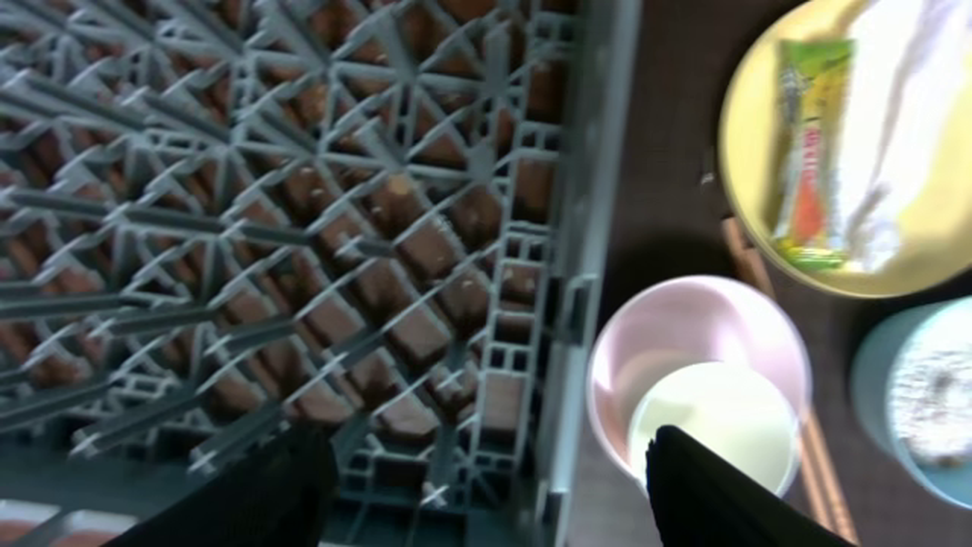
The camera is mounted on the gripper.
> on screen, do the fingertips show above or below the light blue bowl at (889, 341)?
Below
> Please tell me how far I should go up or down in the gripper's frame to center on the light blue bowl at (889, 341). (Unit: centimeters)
Down: 9.0 cm
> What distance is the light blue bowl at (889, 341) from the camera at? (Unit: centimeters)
Approx. 28.8 cm
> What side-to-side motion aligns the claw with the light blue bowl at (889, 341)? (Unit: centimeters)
Right: 23.6 cm
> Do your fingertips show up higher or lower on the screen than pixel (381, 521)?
Higher
